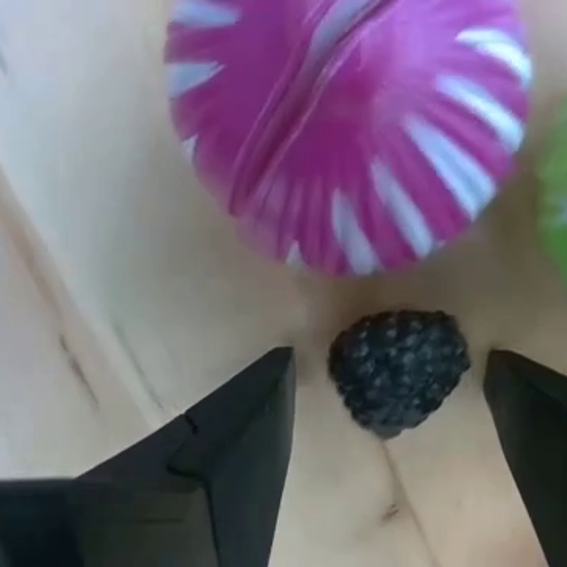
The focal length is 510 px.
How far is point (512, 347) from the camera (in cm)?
10.6
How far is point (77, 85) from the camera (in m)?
0.10
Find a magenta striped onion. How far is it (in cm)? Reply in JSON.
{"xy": [340, 117], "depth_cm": 5.9}
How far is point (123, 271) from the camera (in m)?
0.10
